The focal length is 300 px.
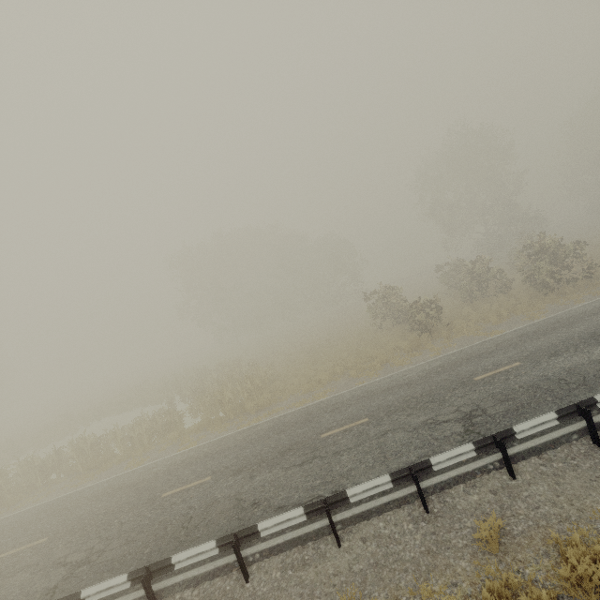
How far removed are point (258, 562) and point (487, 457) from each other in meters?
5.78

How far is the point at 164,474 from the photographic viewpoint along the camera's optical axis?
39.2 feet

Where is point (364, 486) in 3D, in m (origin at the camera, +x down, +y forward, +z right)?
(4.11, 6.63, 1.42)

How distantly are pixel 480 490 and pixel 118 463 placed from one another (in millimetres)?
16755

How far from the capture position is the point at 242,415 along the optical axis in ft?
53.2

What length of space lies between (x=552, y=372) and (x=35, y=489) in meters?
24.6

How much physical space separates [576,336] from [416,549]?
10.5 metres

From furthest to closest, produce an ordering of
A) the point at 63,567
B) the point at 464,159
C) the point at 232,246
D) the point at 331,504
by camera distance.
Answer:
the point at 232,246
the point at 464,159
the point at 63,567
the point at 331,504

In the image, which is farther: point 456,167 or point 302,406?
point 456,167

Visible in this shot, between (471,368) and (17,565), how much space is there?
54.3ft

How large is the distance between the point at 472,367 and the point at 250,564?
32.4 ft

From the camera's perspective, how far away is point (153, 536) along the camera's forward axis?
843 cm

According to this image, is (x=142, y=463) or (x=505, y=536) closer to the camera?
(x=505, y=536)

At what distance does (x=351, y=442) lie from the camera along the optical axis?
9.59 metres

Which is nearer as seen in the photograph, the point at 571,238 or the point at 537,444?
the point at 537,444

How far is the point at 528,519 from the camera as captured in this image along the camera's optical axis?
555 centimetres

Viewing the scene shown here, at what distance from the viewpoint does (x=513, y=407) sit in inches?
336

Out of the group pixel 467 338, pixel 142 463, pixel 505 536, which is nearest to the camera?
pixel 505 536

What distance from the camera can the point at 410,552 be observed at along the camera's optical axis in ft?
18.7
